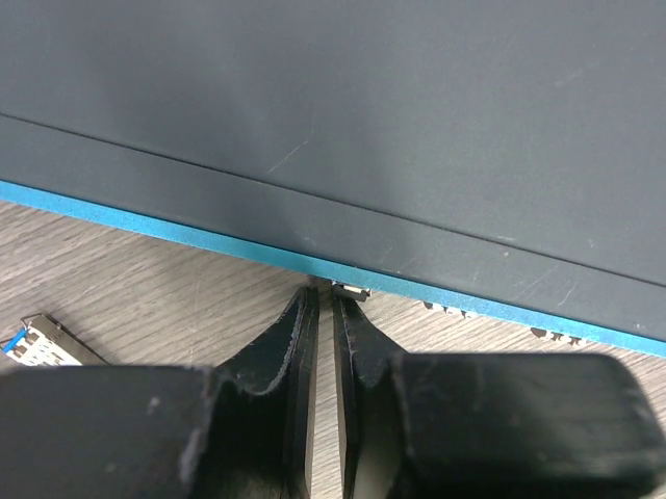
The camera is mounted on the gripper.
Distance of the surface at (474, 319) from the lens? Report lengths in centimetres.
Roughly 15.9 centimetres.
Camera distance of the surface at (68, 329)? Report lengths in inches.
5.8 inches or so.
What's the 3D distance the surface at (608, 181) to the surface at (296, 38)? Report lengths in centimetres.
Around 9.1 centimetres.
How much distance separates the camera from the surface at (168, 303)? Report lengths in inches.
I'd say 5.9 inches.
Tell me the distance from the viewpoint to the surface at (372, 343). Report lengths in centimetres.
Close to 9.3 centimetres.
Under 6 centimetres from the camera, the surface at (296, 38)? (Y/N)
N
